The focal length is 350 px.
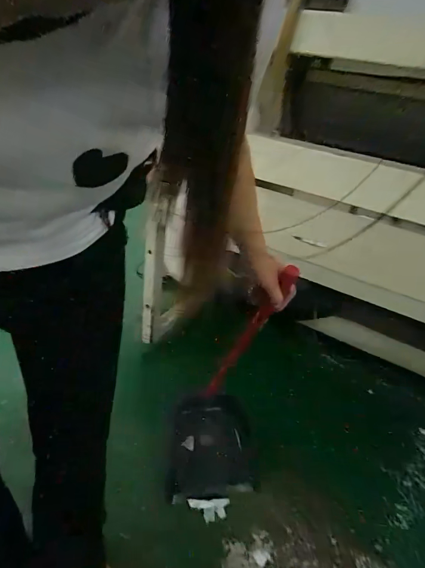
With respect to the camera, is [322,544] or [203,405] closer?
[322,544]

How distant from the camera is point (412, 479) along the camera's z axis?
2.068 ft

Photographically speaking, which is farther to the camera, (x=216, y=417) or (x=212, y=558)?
(x=216, y=417)

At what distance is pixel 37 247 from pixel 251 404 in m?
0.884

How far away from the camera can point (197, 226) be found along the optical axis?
1.225 metres

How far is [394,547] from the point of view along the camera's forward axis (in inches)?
34.63

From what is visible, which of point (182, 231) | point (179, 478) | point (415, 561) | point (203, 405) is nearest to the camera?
point (415, 561)

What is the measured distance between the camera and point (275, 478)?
961 millimetres

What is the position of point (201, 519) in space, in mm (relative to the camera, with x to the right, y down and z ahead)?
(-28, 602, 907)

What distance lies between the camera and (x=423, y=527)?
2.533ft

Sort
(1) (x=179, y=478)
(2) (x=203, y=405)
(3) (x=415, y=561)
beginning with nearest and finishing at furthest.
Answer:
(3) (x=415, y=561) → (1) (x=179, y=478) → (2) (x=203, y=405)

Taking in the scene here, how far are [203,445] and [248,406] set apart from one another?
0.564 feet

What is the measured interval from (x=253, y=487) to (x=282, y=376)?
306 mm

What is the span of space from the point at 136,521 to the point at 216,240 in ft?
2.721

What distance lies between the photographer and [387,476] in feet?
2.393

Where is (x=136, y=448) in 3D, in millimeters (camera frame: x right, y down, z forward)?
(-215, 462, 1000)

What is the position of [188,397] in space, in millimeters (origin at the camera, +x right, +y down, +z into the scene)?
(-73, 348, 1091)

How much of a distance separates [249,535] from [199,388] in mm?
396

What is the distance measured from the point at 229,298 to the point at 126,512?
2.153 ft

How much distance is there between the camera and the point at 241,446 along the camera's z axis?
1013mm

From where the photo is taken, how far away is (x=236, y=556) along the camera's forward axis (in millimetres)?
843

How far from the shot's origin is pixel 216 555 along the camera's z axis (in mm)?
852

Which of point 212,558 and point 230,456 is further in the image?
point 230,456
